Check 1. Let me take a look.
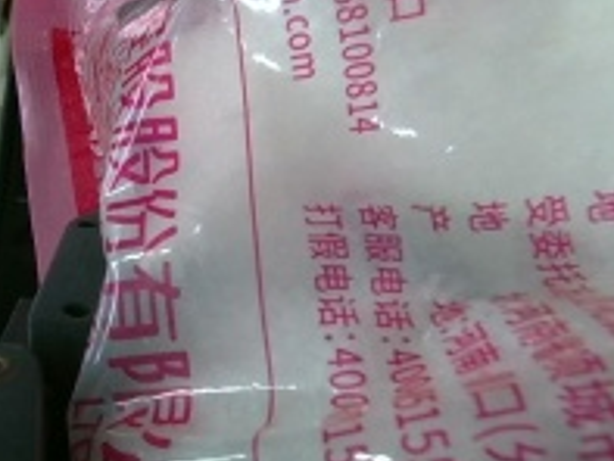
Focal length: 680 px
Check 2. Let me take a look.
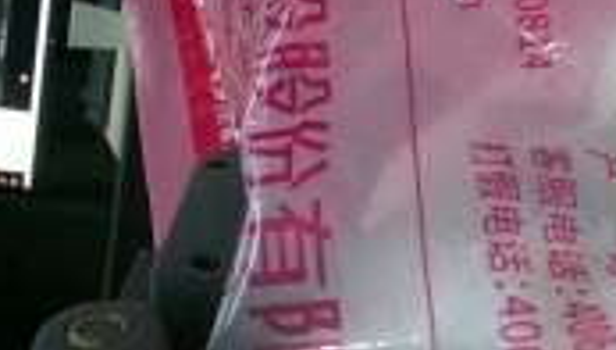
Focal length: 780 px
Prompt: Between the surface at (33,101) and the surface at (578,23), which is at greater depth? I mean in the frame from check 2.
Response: The surface at (33,101)

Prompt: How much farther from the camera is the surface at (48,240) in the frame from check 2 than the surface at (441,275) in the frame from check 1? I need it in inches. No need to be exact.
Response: 62 inches

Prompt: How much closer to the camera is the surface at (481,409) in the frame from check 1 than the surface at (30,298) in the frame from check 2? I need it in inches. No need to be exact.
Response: 64 inches

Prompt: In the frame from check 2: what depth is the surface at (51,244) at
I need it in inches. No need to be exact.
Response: ~66 inches

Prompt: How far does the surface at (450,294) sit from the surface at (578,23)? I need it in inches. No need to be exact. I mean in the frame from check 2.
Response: ~2 inches

